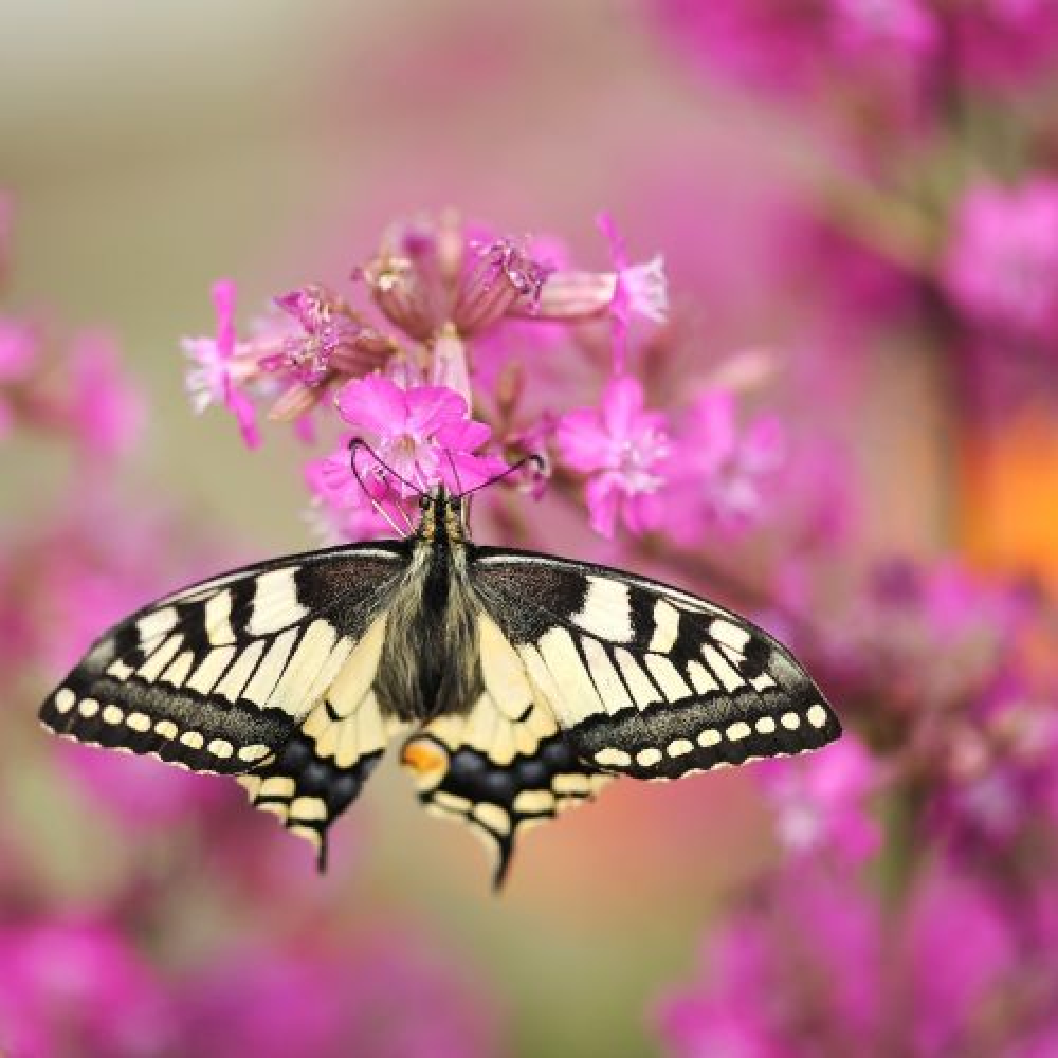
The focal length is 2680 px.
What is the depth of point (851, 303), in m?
0.34
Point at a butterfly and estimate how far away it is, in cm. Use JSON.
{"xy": [441, 680], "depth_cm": 25.8}
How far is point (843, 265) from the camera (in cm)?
34.0
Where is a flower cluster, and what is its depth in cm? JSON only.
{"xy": [481, 392], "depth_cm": 25.0}
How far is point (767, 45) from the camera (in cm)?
32.8
